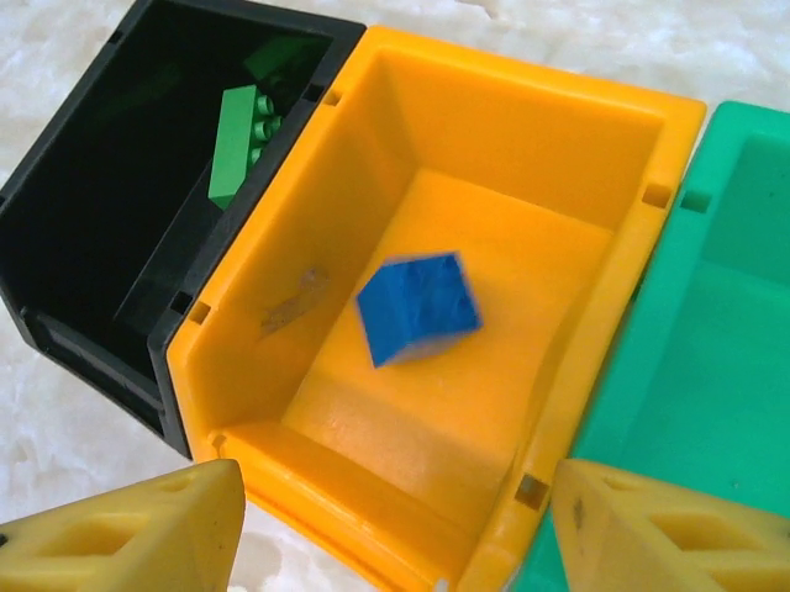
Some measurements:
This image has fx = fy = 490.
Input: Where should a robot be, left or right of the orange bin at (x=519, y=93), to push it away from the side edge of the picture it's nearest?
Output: right
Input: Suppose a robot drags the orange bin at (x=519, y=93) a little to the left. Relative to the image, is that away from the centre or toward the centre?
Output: toward the centre
